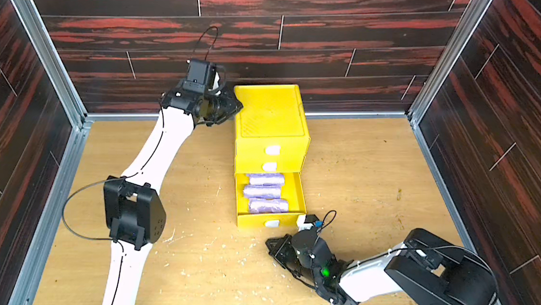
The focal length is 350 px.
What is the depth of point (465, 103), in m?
0.999
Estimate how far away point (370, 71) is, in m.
1.116
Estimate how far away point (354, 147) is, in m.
1.155
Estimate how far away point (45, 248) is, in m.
0.953
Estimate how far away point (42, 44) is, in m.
1.007
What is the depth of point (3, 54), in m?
0.861
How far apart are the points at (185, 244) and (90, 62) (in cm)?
62.7
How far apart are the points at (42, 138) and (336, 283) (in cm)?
89.6
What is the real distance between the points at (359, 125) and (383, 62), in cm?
22.6
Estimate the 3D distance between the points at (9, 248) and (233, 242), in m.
0.572
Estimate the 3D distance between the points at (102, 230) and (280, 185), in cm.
53.8
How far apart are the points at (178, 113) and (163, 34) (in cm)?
41.1
